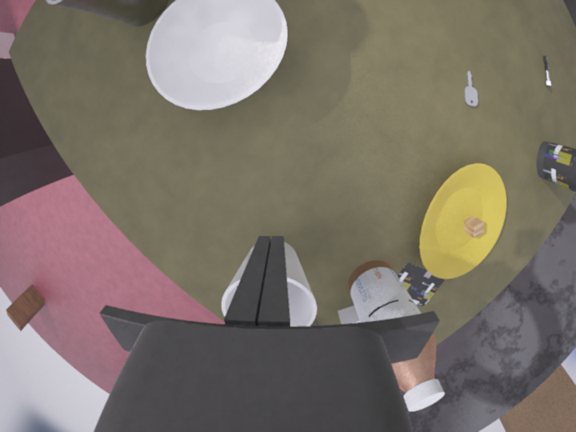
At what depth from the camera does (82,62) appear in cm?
15.4

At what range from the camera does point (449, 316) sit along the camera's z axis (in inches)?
11.95

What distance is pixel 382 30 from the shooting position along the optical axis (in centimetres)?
16.0

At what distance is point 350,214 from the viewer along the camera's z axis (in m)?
0.231

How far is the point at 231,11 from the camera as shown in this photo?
0.146m

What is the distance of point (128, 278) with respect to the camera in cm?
118.5

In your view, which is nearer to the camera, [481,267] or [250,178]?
[250,178]

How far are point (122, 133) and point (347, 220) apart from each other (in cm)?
26.1

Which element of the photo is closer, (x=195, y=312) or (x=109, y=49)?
(x=109, y=49)

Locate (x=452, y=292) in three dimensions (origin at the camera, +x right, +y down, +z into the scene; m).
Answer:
(0.255, 0.118, 0.282)

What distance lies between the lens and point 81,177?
0.680ft

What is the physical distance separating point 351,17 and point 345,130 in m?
0.118

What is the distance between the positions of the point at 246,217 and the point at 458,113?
0.259m

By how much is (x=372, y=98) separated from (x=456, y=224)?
18.2 centimetres

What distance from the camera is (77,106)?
0.572 ft

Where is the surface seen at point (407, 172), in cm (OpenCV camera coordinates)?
(12.4, -4.5, 21.5)
